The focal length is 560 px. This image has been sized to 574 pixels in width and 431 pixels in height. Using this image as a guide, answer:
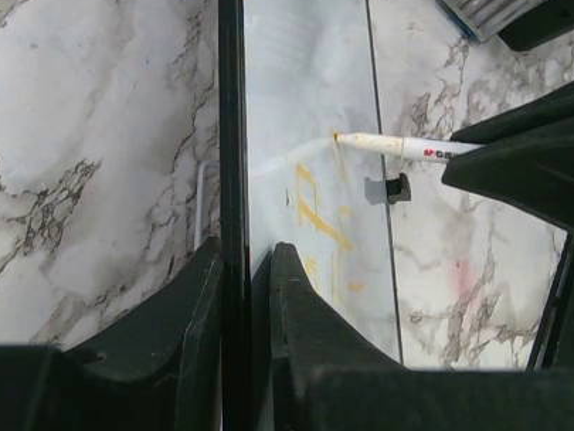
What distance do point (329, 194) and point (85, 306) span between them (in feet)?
0.558

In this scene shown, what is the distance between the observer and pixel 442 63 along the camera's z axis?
524mm

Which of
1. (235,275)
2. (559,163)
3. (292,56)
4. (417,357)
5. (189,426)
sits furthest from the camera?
(417,357)

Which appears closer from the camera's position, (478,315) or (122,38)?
(122,38)

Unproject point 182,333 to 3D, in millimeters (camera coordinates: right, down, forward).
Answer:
(-16, 18, 87)

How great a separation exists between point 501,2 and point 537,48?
13.0 centimetres

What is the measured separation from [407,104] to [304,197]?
13.09 inches

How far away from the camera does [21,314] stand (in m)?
0.294

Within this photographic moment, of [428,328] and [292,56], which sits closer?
[292,56]

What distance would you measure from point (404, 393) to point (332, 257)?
0.180 meters

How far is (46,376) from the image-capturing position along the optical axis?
3.7 centimetres

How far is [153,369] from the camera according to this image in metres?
0.068

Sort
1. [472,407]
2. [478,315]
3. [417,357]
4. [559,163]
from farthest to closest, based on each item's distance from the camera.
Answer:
[478,315] → [417,357] → [559,163] → [472,407]

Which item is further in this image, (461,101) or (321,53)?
(461,101)

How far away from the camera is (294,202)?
0.171 metres

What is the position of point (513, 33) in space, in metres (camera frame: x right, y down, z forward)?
(0.234, -0.188, 0.569)

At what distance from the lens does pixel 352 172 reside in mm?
275

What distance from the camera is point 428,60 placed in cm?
51.6

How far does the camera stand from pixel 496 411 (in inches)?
1.33

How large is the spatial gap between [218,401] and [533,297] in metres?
0.460

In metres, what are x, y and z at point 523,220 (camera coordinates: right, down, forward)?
(0.225, 0.004, 0.536)

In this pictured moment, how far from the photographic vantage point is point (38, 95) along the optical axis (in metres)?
0.322

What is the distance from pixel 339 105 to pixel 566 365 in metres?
0.388
